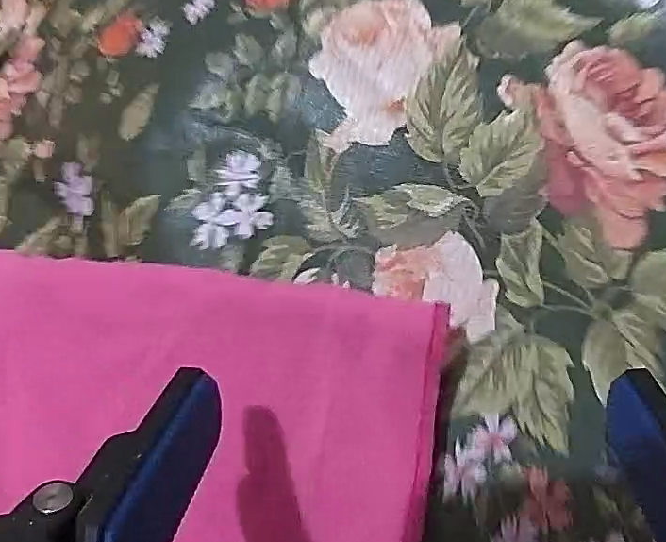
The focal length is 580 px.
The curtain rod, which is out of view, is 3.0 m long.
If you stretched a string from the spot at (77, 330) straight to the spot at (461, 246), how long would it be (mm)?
Somewhere around 115 millimetres.

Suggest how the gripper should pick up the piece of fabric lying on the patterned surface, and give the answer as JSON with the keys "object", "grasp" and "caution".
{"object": "pink cloth", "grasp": "pinch a corner or edge between the jaws and lift slowly", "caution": "avoid catching the floral covering underneath"}

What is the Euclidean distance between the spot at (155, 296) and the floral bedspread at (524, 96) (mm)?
119 millimetres or so.

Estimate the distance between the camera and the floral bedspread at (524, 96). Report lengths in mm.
155 millimetres or so.

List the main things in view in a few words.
Pink cloth, floral covering, gripper jaws

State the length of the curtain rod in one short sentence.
The curtain rod is 3.0 m long.

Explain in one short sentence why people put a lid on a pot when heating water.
A lid keeps the heat in, so the water boils faster.

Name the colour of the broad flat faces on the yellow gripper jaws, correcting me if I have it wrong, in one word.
Blue

